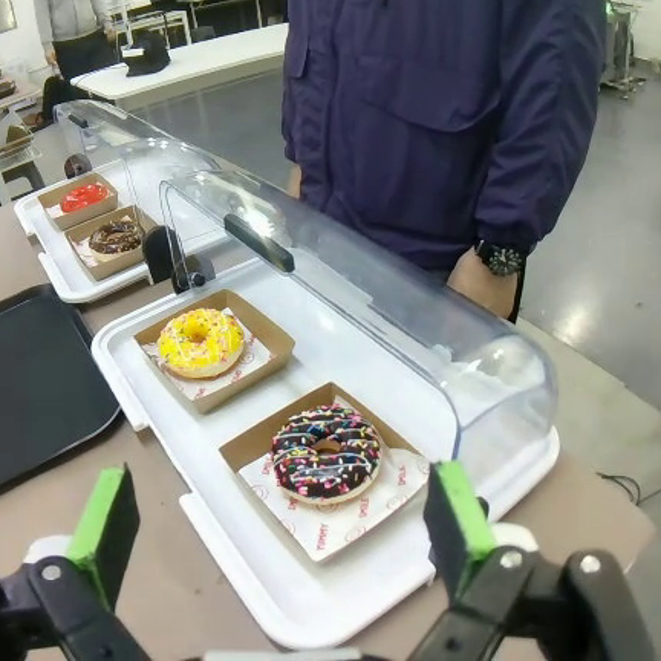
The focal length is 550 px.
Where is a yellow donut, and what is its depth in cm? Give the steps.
Position in the image: (202, 343)
Edges: (158, 344), (244, 344)
Apparent size = 244 − 158 = 86 px
True size ≈ 9.4 cm
Depth = focal length × true size ÷ apparent size = 550 × 9.4 ÷ 86 = 60.1 cm
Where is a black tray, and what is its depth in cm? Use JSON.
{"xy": [8, 389], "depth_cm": 62.4}
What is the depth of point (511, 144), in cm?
53.2
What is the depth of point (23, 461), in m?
0.530
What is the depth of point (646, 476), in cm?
113.1
